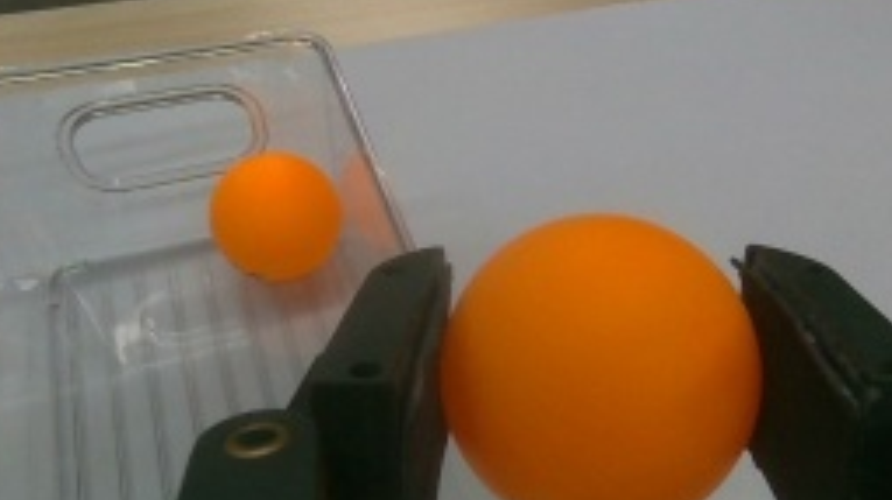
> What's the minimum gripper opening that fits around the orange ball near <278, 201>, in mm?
38 mm
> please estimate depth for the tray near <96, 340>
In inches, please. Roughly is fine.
9 in
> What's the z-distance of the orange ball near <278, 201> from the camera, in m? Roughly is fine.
0.23 m
